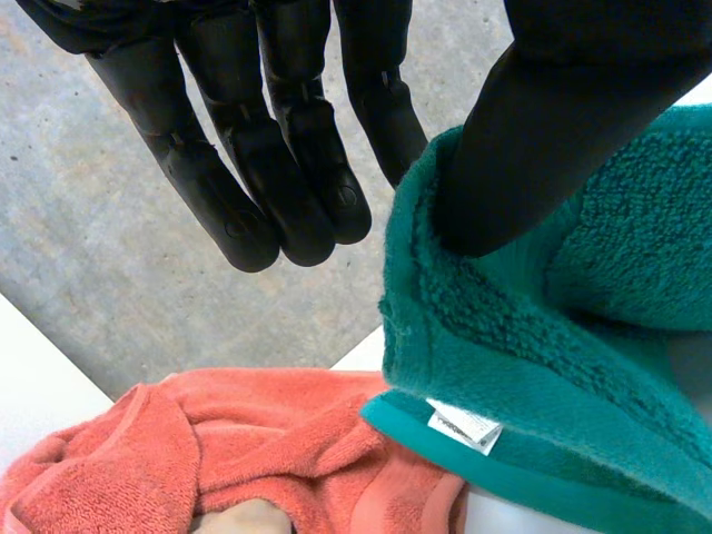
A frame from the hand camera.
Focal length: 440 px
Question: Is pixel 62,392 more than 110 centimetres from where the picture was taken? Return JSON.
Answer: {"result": false}

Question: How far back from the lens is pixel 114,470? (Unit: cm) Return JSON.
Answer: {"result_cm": 27.7}

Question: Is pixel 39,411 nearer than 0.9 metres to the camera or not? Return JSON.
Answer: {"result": true}

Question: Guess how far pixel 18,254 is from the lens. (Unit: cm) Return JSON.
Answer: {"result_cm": 53.5}

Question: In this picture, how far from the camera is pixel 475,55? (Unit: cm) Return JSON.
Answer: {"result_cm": 63.1}

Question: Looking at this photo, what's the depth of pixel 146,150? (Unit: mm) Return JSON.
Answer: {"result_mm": 549}

